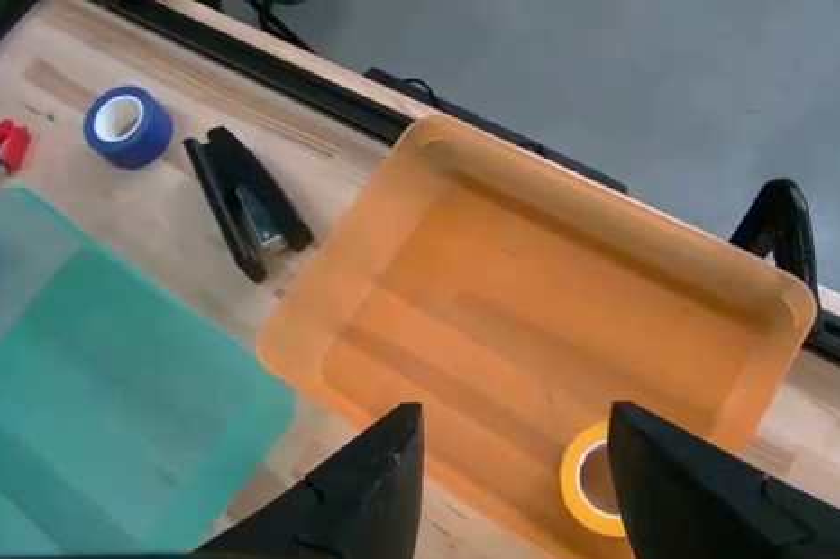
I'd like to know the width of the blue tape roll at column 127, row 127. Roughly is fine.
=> About 7 cm across.
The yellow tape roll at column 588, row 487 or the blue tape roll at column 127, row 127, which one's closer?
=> The yellow tape roll is closest.
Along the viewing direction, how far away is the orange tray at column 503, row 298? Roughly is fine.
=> Close to 39 cm.
